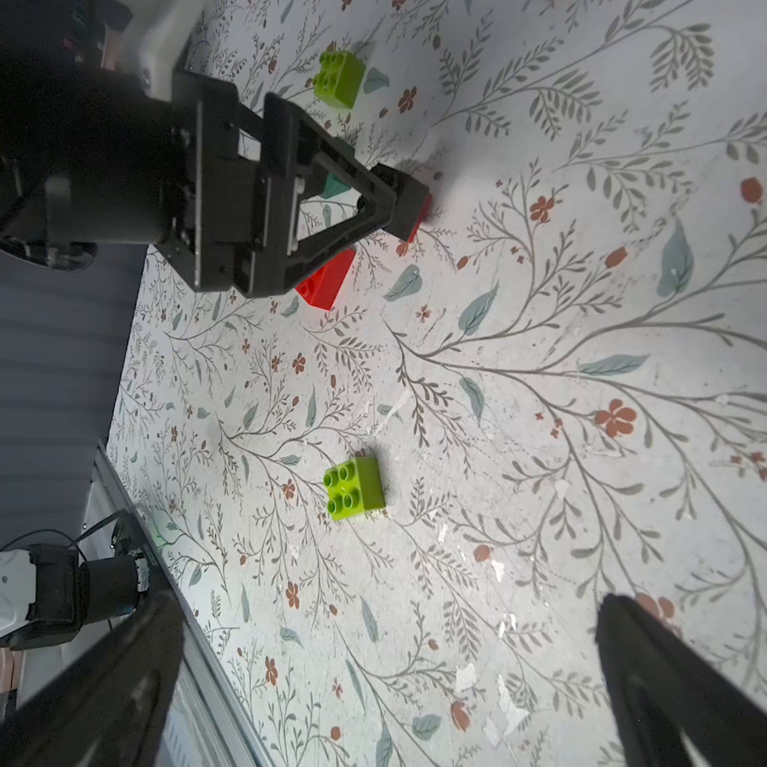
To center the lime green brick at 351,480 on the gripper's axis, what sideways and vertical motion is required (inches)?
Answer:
1.2 left, 3.6 down
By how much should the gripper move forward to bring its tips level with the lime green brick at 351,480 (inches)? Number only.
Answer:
6.1
